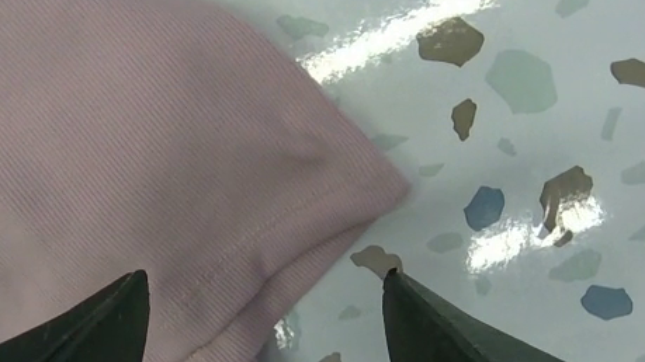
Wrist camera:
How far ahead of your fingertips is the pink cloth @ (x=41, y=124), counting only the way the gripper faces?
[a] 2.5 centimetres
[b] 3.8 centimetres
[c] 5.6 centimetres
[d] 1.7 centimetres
[c]
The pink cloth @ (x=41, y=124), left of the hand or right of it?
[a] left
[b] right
[a]
